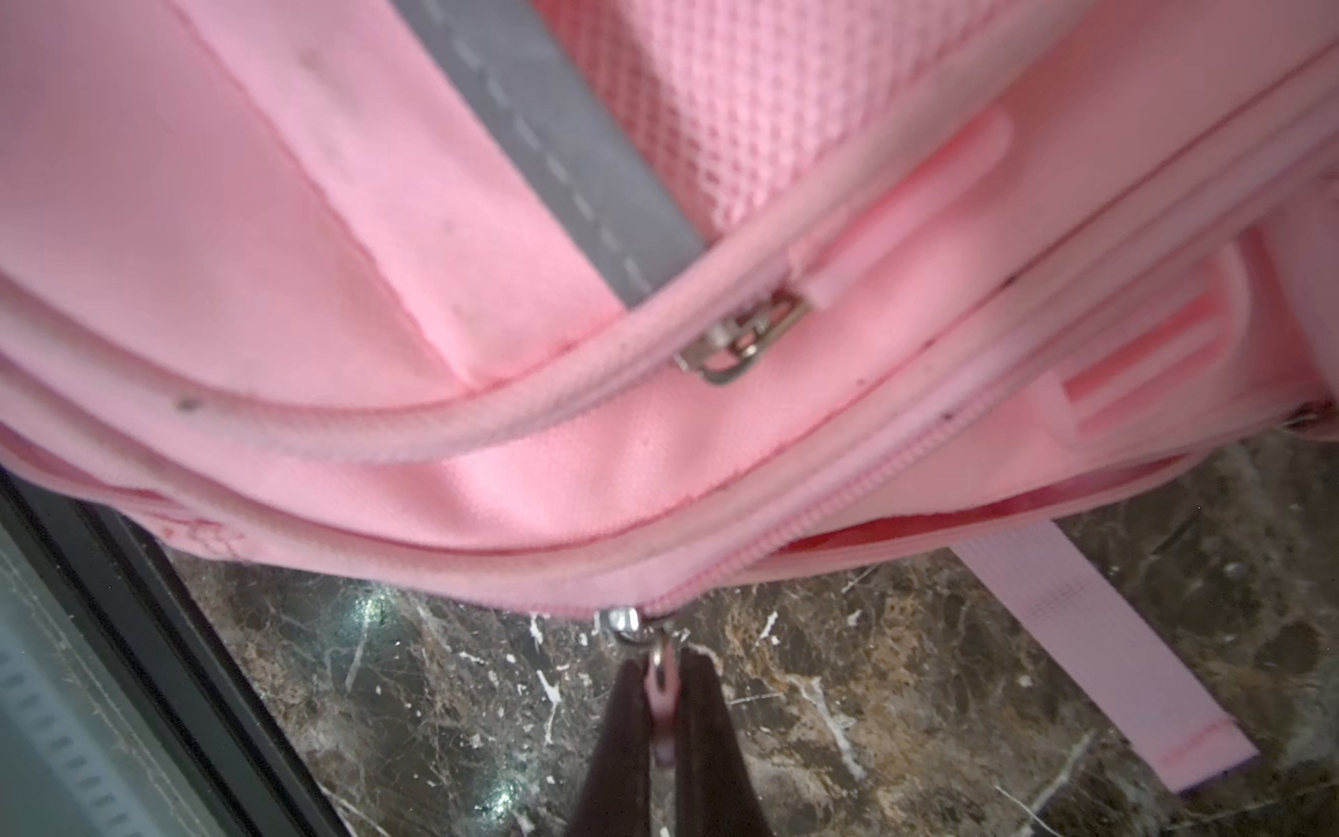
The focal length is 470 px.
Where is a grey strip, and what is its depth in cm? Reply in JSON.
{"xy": [490, 42], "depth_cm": 4.5}
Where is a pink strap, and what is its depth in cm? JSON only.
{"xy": [1029, 565], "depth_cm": 14.3}
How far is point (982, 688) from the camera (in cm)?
15.5
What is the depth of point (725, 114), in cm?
4.8
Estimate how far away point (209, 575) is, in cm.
19.0
